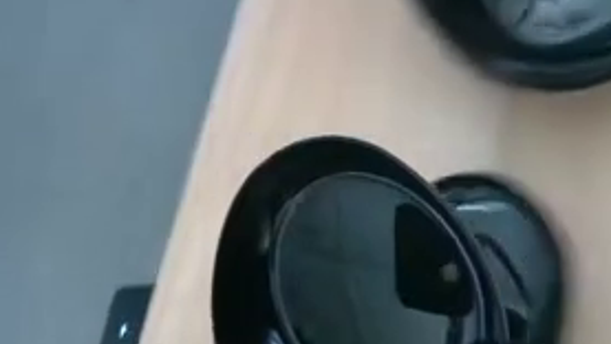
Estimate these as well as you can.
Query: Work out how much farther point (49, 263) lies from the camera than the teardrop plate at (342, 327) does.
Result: approx. 144.0 cm
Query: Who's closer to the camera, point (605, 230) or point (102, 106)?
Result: point (605, 230)
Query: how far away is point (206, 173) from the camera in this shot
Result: approx. 23.1 cm
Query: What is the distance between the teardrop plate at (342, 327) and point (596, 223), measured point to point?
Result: approx. 9.8 cm
